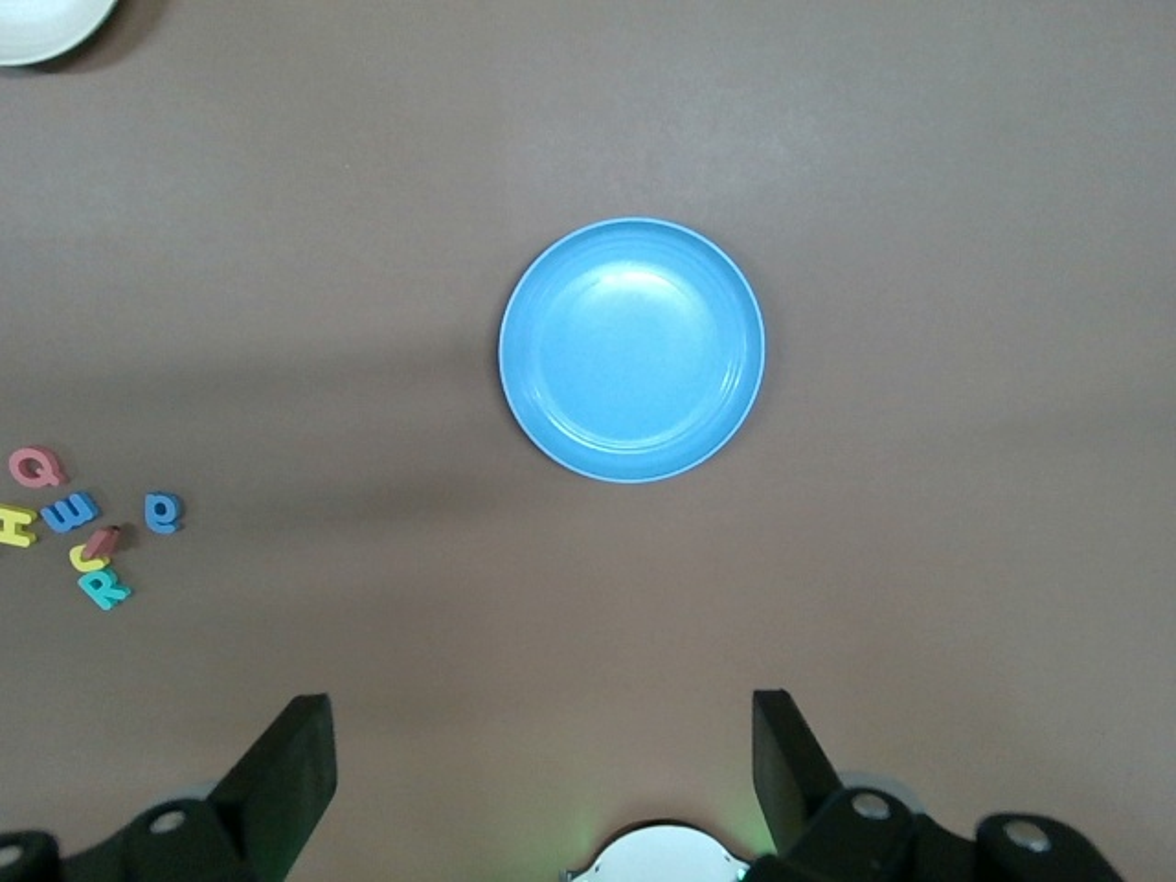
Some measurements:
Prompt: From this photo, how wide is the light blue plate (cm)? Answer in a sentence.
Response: I'd say 19.9cm.

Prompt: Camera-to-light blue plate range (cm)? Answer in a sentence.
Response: It's 54.7cm away.

